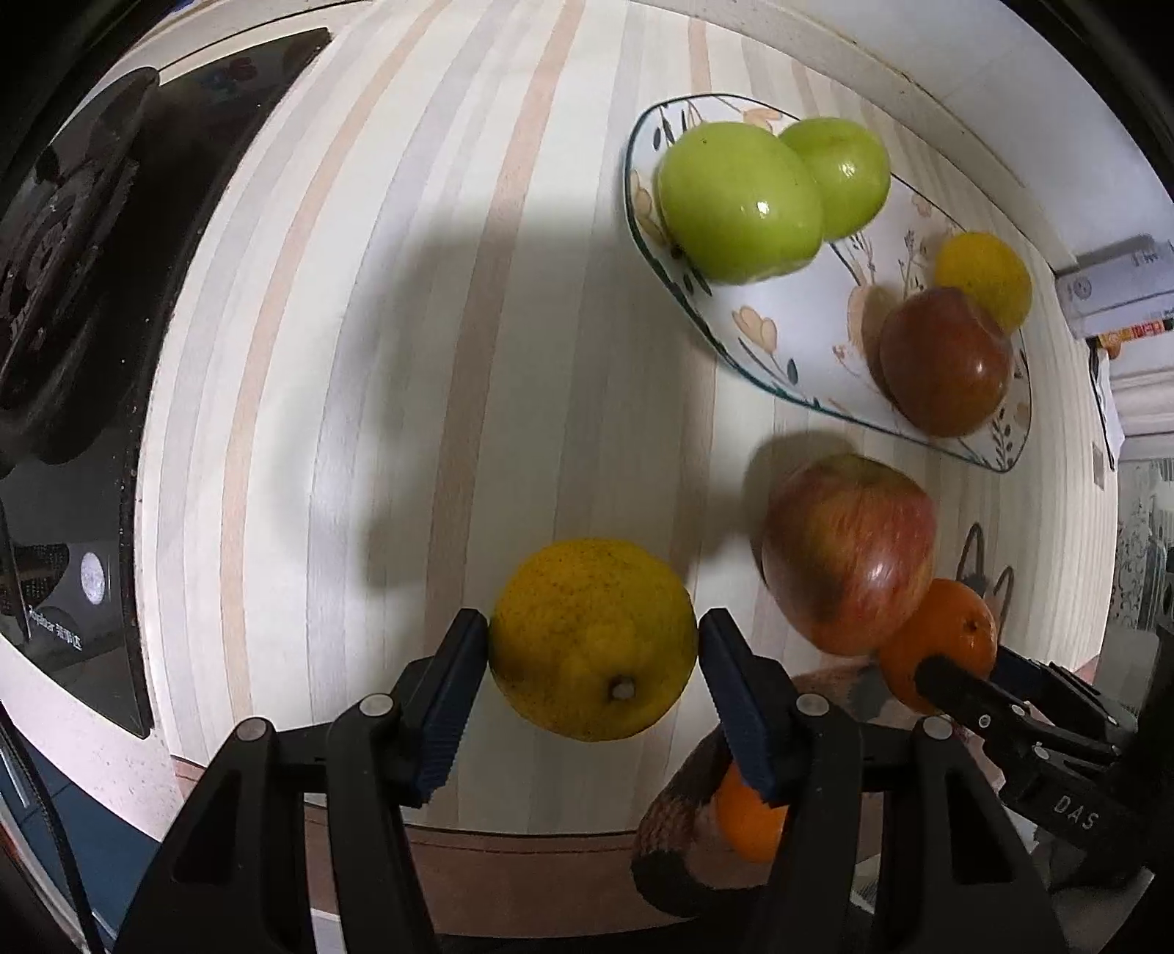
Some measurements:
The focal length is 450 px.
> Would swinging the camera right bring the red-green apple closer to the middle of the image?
yes
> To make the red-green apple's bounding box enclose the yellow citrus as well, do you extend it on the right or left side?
left
